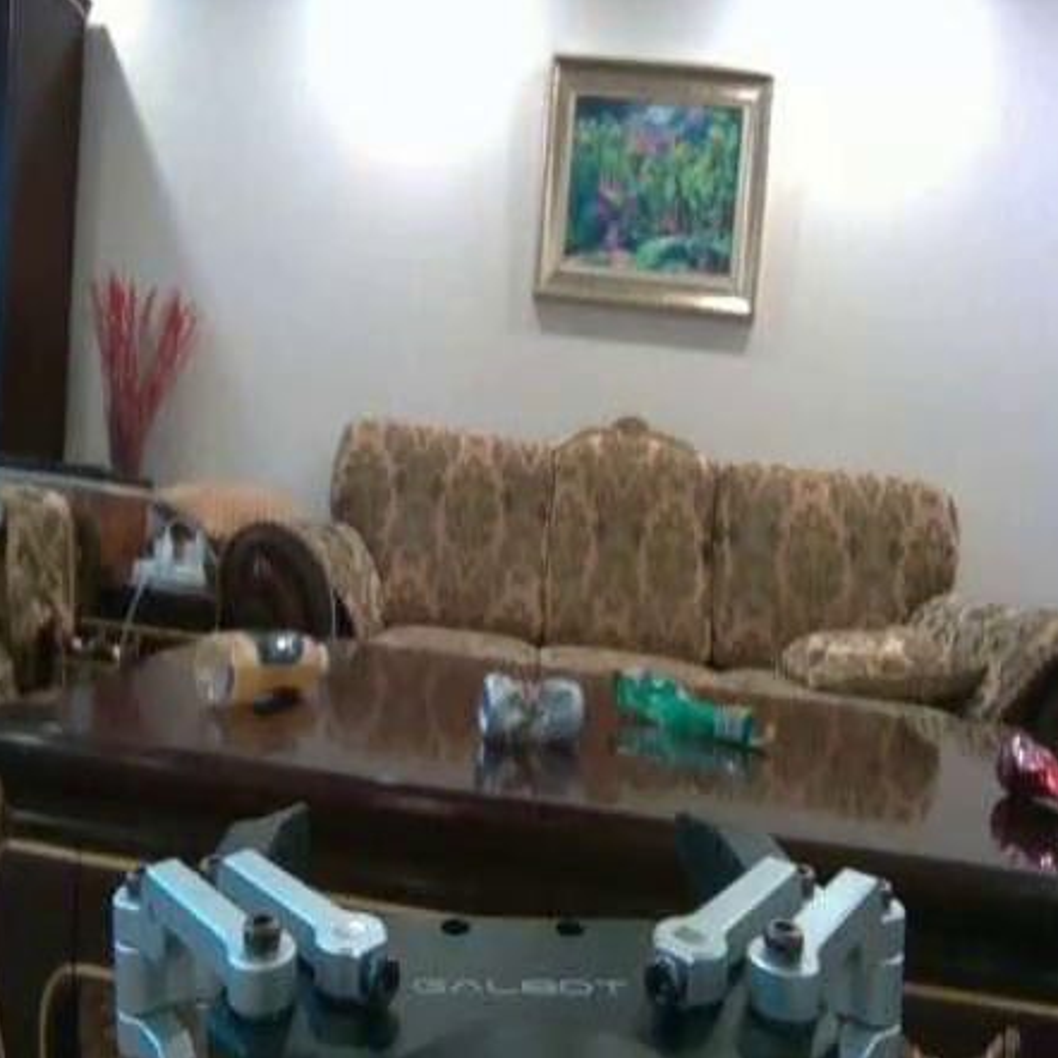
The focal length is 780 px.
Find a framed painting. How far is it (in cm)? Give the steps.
Pixel: (654, 144)
Edge pixels: (545, 177), (762, 195)
Span in pixels = √((762 − 545)² + (195 − 177)²) = 218 px
Actual span ≈ 78.0 cm
Distance = focal length × actual span / span in pixels = 780 × 78.0 / 218 = 279.1 cm
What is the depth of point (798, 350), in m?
2.795
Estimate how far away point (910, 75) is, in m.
2.739
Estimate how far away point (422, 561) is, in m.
2.579
